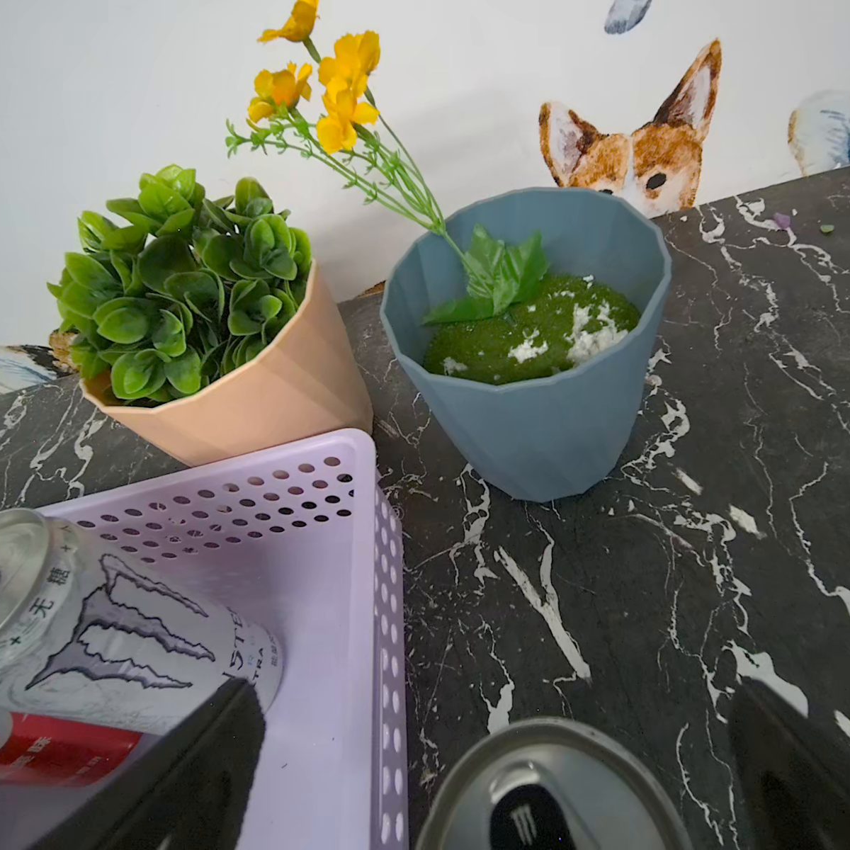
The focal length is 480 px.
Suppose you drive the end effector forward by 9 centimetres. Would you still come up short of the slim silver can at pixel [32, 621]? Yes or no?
No
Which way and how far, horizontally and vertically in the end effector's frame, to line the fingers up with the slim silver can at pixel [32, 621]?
15.0 centimetres to the left, 3.2 centimetres down
